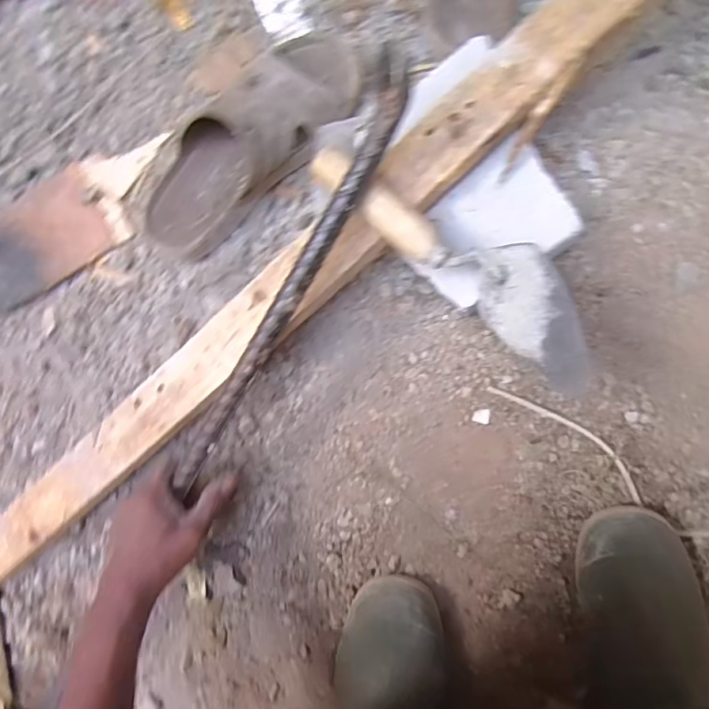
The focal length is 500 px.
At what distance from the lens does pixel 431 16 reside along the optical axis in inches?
19.69

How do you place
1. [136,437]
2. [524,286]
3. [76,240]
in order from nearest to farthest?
[524,286] → [136,437] → [76,240]

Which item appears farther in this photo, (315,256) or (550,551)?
(550,551)

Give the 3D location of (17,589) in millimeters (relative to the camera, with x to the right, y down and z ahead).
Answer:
(-393, 273, 585)

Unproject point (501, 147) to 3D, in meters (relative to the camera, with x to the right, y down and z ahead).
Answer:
(0.126, -0.178, 0.432)

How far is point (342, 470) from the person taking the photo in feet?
1.75

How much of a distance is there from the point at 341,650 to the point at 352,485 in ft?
0.54

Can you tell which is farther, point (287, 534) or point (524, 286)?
point (287, 534)

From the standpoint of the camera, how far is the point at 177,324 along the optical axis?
566 mm

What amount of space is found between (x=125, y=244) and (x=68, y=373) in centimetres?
16.5

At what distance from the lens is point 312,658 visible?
0.54m

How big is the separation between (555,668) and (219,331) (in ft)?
1.53

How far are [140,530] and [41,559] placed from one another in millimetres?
254

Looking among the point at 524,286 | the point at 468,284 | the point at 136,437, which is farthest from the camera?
the point at 136,437

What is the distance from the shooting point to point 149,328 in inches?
22.53

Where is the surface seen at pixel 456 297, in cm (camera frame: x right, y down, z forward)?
(9.2, -5.2, 45.2)

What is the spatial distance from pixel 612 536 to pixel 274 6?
2.057ft

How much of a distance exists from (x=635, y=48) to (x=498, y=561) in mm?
518

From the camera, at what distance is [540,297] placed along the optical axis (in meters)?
0.39

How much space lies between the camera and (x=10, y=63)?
0.58 m

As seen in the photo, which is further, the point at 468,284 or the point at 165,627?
the point at 165,627

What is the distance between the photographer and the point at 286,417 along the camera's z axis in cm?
54.9

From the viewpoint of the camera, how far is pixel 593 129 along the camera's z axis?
49.5 cm
